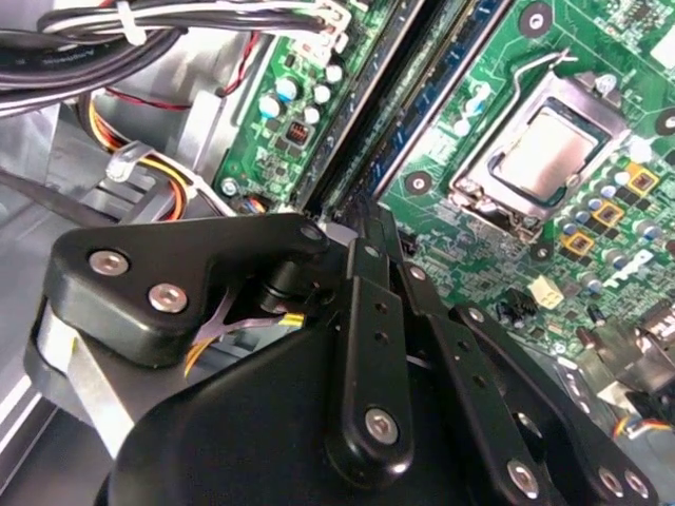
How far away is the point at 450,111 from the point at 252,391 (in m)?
0.143

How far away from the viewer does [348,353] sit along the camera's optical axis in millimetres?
78

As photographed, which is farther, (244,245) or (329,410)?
(244,245)

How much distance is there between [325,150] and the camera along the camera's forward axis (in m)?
0.166

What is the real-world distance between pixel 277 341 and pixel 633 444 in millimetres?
224

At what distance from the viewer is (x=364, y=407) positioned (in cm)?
6.7

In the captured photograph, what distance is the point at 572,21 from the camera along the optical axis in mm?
152

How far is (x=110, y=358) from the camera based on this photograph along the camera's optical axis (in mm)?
72

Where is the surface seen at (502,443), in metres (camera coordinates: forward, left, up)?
(0.073, -0.029, -0.034)

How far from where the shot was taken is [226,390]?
6.7cm

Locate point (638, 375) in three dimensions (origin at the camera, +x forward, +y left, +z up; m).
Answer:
(0.209, -0.153, -0.064)

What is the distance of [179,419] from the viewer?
0.060m

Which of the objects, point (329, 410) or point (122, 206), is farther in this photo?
point (122, 206)

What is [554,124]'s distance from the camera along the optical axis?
0.549 ft

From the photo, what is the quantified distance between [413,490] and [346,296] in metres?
0.044

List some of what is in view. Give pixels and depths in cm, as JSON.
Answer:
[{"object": "processor socket", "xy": [542, 148], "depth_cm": 17.3}]

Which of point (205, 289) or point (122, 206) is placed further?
point (122, 206)

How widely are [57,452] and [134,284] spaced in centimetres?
14.7
